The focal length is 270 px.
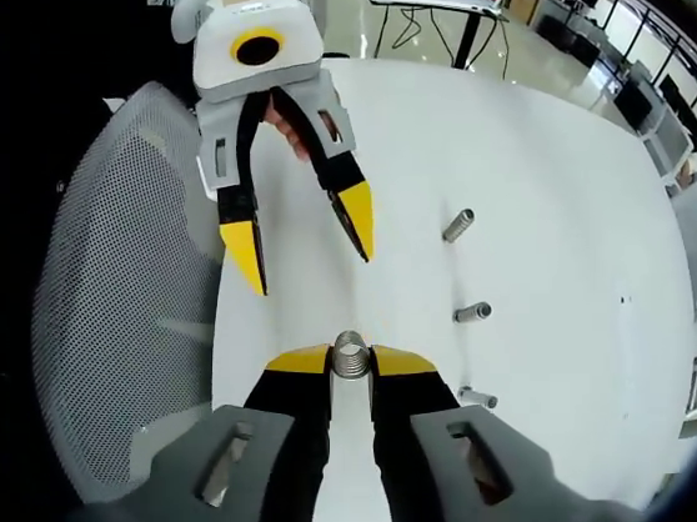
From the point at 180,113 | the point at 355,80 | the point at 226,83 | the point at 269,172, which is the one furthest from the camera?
the point at 355,80

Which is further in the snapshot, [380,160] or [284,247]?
[380,160]

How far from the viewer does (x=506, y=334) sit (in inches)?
9.70

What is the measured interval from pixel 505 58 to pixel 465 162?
2405 mm

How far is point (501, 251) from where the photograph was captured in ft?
0.929

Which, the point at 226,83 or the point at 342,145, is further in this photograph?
the point at 342,145

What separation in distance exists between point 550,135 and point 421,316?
452mm

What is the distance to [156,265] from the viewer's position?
0.215 meters

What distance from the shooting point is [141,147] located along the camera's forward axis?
18.3 cm

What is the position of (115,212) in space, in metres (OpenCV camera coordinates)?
(-0.212, -0.040, 0.170)

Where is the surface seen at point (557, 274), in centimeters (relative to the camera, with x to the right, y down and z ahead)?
(27.9, 2.3, 27.4)

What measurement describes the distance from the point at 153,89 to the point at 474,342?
1.387 feet

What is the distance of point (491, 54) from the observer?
5.023 feet

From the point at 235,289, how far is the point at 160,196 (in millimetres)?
127

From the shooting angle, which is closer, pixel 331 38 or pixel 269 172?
pixel 269 172

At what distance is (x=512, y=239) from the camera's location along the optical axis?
0.290m

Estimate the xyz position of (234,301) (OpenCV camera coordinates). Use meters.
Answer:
(-0.118, 0.044, 0.256)

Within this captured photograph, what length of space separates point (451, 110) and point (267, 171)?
31.6 centimetres

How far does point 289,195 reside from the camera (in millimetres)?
303

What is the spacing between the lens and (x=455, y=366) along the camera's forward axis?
0.235 metres

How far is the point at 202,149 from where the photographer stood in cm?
13.3

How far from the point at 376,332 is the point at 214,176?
19.4cm

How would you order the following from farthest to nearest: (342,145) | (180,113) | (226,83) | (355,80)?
(355,80) > (180,113) > (342,145) > (226,83)
